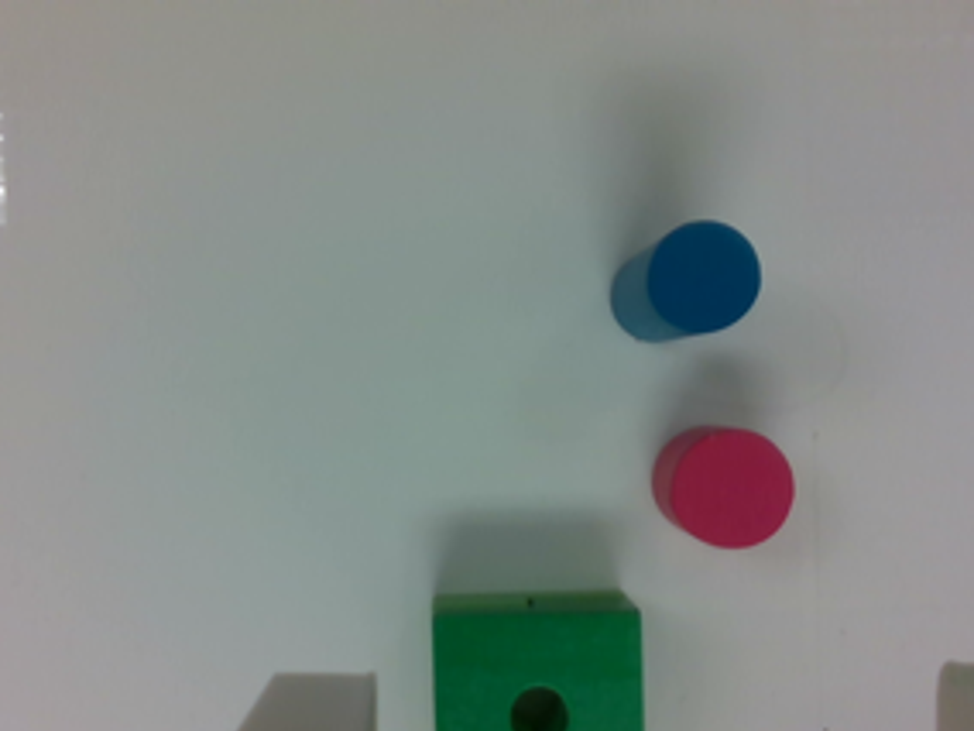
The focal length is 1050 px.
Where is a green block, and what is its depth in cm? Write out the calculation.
Location: (536, 674)
Edge pixels: (437, 706), (643, 706)
Apparent size = 643 − 437 = 206 px
Physical size ≈ 5.9 cm
Distance from the camera = focal length × physical size ÷ apparent size = 1050 × 5.9 ÷ 206 = 30.1 cm
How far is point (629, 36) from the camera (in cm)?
32.2
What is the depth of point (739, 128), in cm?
32.3
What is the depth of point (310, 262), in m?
0.326
